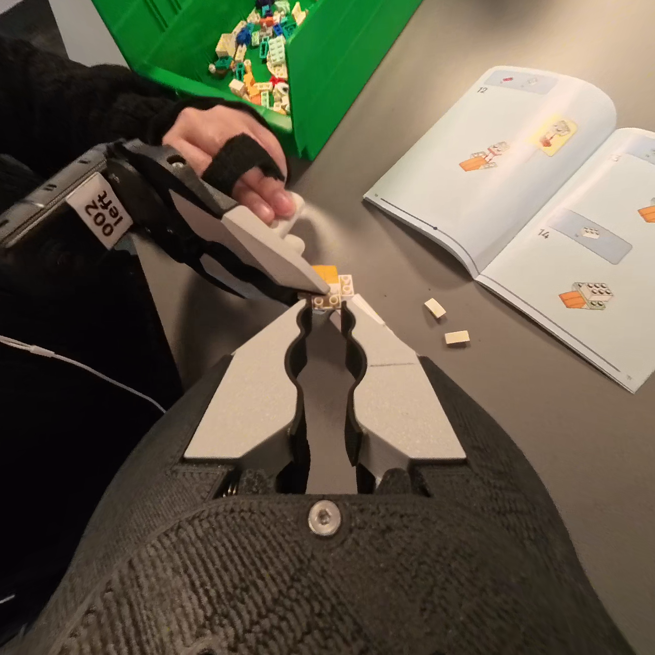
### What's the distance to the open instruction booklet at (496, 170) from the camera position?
219 mm

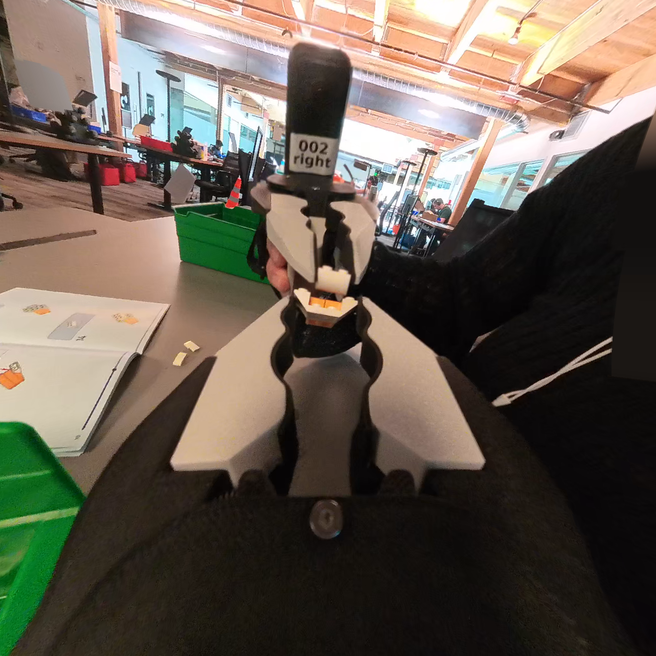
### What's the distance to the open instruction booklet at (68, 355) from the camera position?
257 mm

